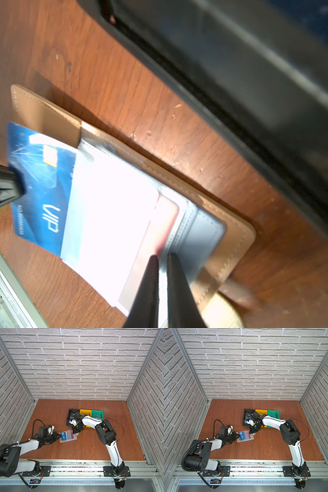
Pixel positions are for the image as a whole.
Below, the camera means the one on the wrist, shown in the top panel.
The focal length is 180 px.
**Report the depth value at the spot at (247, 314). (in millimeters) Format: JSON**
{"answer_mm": 90}

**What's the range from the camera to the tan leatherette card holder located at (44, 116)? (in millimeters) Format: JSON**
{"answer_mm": 117}

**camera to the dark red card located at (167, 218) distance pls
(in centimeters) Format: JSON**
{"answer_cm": 9.3}

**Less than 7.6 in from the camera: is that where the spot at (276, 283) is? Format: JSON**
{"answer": true}

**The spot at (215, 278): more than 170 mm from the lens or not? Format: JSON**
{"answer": false}

